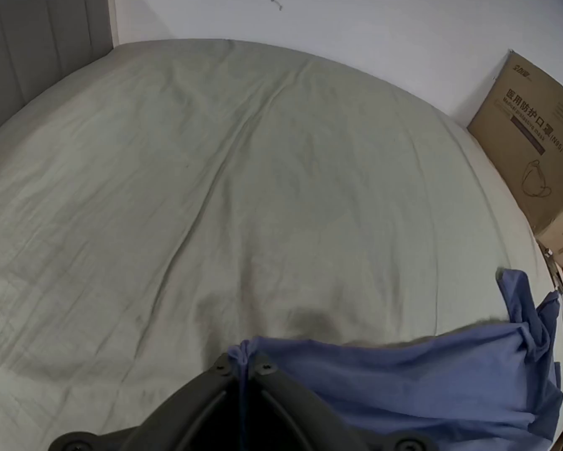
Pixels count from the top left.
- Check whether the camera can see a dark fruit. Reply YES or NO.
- NO
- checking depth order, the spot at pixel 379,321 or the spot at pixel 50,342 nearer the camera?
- The spot at pixel 50,342
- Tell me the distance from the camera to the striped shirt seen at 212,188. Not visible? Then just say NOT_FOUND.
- NOT_FOUND
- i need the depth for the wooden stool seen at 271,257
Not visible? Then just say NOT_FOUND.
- NOT_FOUND
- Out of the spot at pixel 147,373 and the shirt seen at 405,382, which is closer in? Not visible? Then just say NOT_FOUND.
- The spot at pixel 147,373
